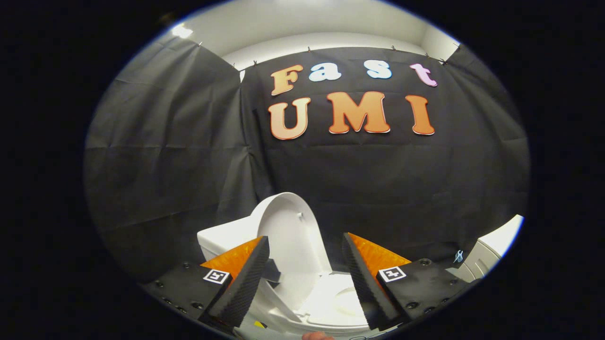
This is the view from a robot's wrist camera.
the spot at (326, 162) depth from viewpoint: 104.7 cm
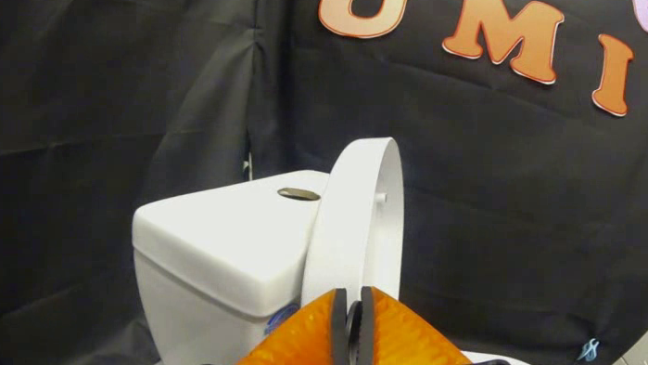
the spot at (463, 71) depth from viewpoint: 83.5 cm
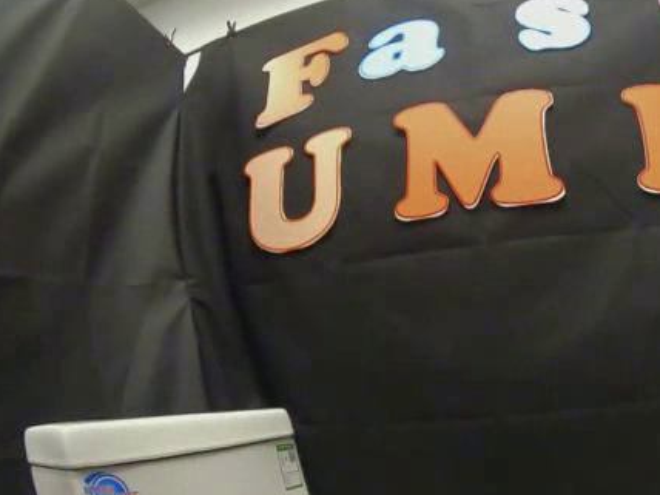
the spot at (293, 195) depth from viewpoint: 142.7 cm
